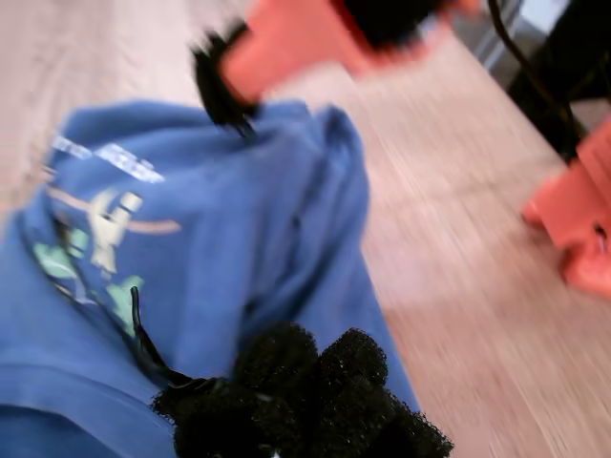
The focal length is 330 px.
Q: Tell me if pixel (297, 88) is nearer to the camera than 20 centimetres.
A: No
